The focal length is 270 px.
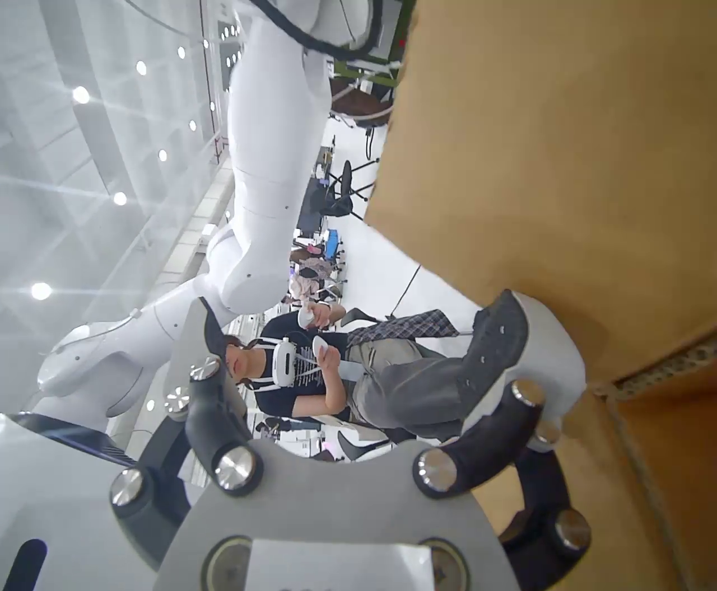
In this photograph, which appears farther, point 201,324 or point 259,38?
point 259,38

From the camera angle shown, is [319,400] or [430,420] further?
[319,400]

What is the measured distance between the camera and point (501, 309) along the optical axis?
0.086 metres

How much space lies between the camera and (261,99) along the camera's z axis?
8.46 inches

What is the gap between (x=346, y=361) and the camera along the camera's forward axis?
1023mm

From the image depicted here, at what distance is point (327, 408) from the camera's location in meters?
0.949

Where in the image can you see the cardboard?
[532,169]

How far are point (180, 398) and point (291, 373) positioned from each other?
99.8 cm

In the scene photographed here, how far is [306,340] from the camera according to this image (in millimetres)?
1078

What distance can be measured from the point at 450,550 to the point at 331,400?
0.971 m

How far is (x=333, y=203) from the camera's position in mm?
3023

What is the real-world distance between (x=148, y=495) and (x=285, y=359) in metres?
0.992

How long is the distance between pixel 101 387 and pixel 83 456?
0.115 meters

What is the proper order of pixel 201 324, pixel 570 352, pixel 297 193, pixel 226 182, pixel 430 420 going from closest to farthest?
pixel 570 352, pixel 201 324, pixel 297 193, pixel 430 420, pixel 226 182

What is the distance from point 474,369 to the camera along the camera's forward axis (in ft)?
0.287

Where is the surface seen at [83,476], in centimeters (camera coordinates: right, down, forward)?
(-28.3, 20.8, 26.0)

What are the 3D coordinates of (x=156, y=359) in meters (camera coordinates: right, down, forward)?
(-0.292, 0.115, 0.401)

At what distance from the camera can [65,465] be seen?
0.255 meters
